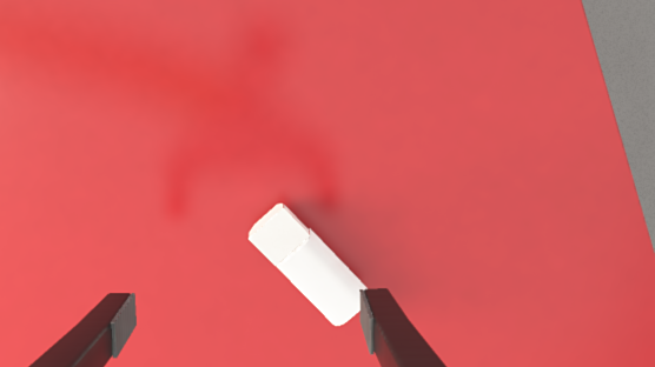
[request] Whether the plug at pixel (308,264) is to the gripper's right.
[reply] yes
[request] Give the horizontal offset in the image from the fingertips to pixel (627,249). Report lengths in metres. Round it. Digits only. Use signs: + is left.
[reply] -0.18
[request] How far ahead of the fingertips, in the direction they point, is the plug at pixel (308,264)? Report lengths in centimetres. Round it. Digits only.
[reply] 4
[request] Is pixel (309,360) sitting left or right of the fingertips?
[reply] right
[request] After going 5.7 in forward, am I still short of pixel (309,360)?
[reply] no
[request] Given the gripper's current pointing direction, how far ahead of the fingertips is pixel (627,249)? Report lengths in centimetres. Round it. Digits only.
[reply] 6
